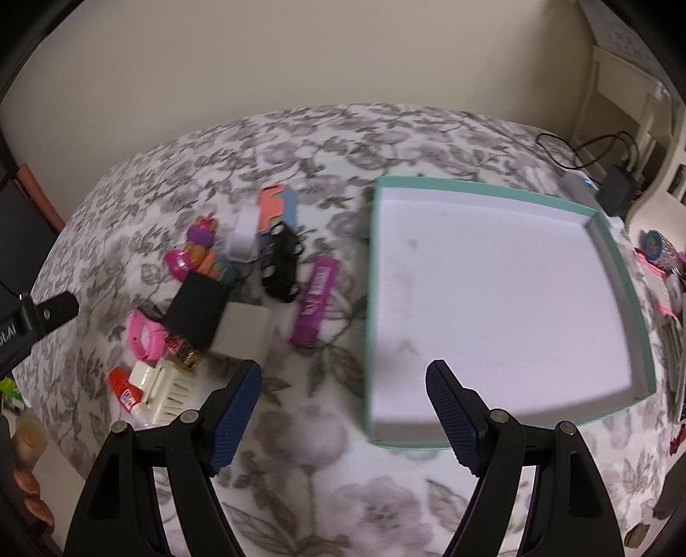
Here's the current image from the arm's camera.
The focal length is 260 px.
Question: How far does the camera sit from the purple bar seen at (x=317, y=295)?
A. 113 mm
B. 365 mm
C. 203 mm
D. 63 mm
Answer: C. 203 mm

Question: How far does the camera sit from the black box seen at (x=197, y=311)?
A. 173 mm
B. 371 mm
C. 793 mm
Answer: A. 173 mm

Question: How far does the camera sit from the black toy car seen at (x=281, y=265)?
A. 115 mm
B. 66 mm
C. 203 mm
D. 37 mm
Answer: C. 203 mm

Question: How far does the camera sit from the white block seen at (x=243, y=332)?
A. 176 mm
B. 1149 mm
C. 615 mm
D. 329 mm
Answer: A. 176 mm

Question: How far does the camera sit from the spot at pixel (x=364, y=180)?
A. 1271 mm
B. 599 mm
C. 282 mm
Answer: C. 282 mm

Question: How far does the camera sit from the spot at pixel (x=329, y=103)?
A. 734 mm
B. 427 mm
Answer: B. 427 mm

